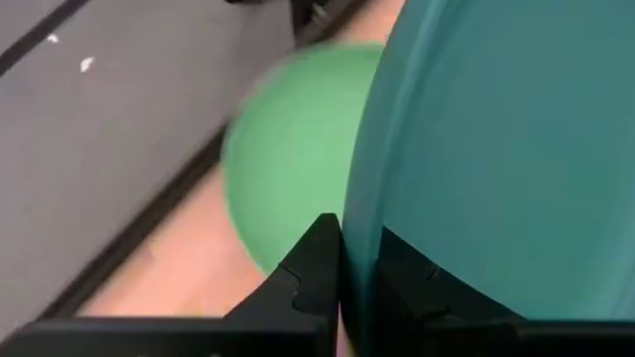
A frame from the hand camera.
Q: Find the distance between pixel <617, 201> and the camera. [cm] Format: JSON
A: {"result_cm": 15.8}
Q: How much deeper does pixel <558, 101> sit in the image than pixel <354, 277> in cm? Format: JSON
A: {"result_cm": 4.7}
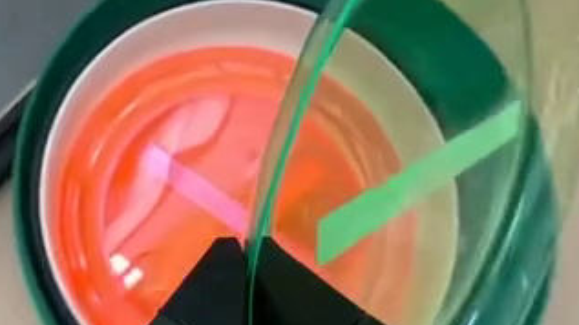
Q: Find the distance between pixel <2, 68> and the camera. [cm] Format: JSON
A: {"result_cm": 118.4}
Q: How much deeper does pixel <35, 28> sit in the image than pixel <329, 302> in cm? Format: JSON
A: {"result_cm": 116.0}
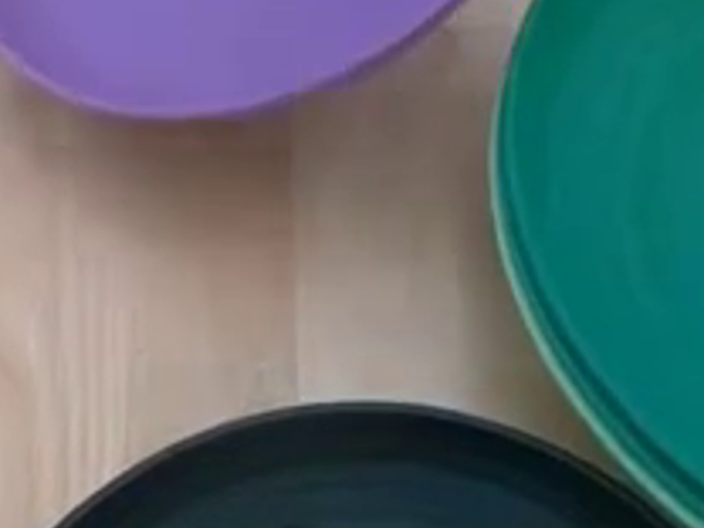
Q: Find the distance between pixel <536, 367> and the camera. [cm] Format: JSON
A: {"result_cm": 30.9}
Q: How much deeper does pixel <434, 174> sit in the image than pixel <519, 204> in cm? Format: JSON
A: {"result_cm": 6.1}
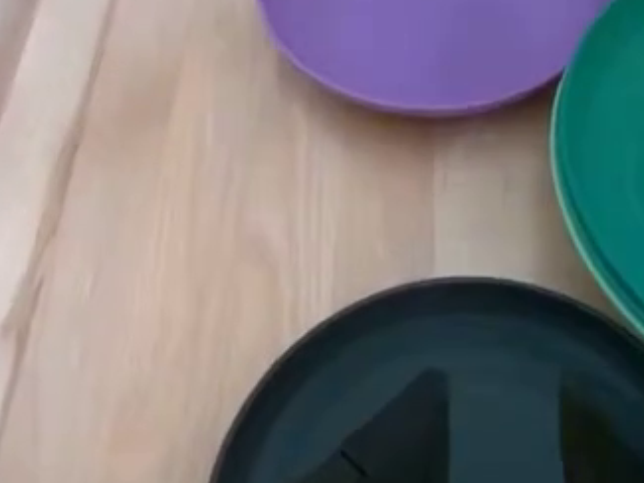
Q: Find the distance between pixel <335, 133> and the camera. [cm] Format: JSON
A: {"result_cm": 34.8}
